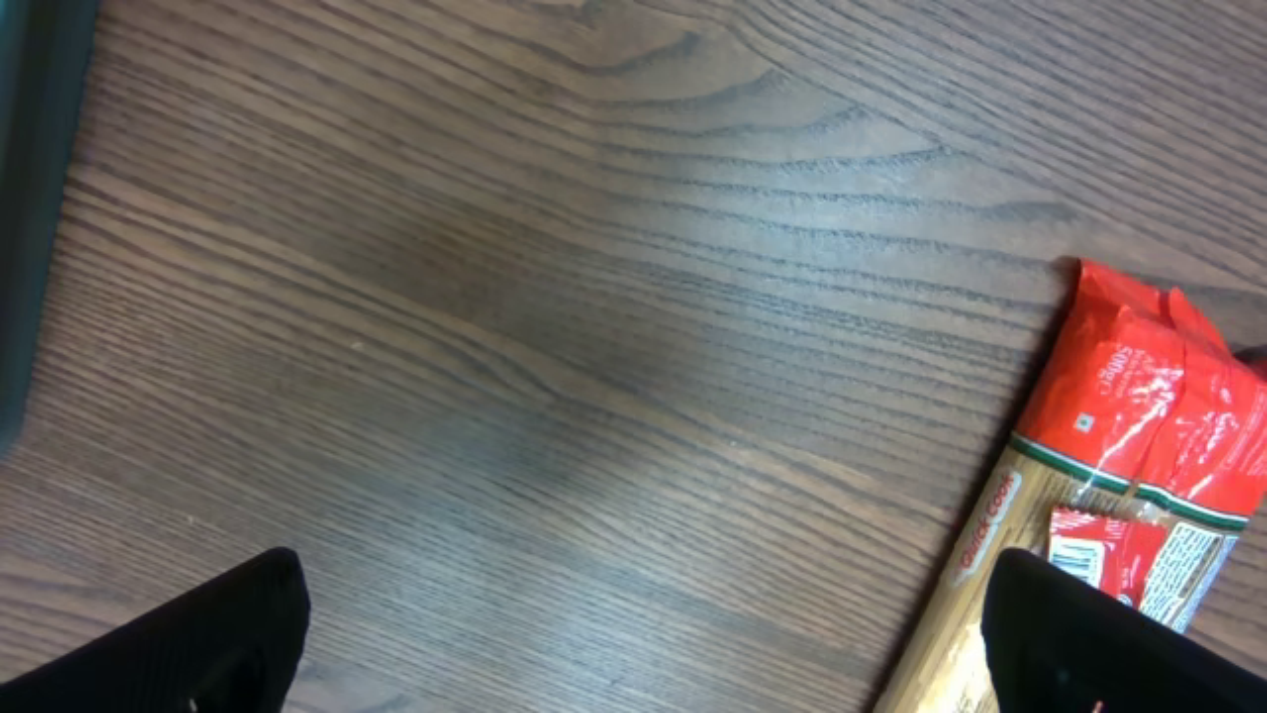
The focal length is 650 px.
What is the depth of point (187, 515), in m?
0.25
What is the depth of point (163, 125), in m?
0.22
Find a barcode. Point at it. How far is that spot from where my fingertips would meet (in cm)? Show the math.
Where the fingertips would meet: pixel (629, 585), depth ≈ 9.5 cm
Barcode: pixel (1079, 553), depth ≈ 21.4 cm
Ahead = object depth − fingertip depth = 21.4 − 9.5 = 11.9 cm
Right of the fingertips ≈ 15.0 cm
Down from the fingertips ≈ 3.2 cm
Total distance = √(ahead² + right² + down²) = √(11.9² + 15.0² + 3.2²) = 19.4 cm
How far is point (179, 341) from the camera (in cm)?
23.8
